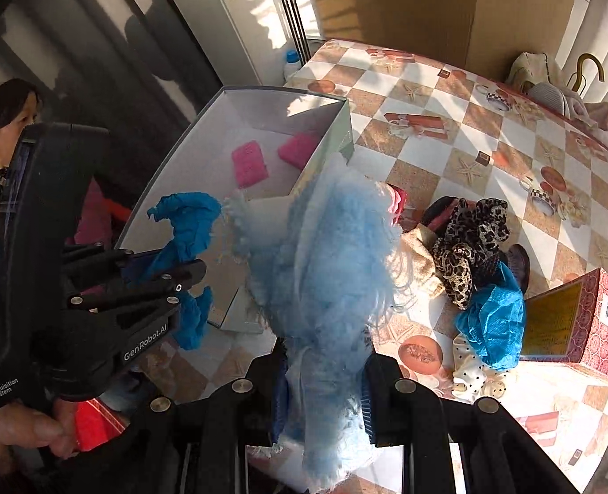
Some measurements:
what is distance of the point at (497,391) to the camera
Answer: 19.1 cm
How far does the box at (188,138) lie from the point of view of this shot?
Answer: 34.2 cm
The fluffy light-blue cloth at (322,249) and the point at (469,306): how much farther off is the second one?
Answer: 11.8 cm
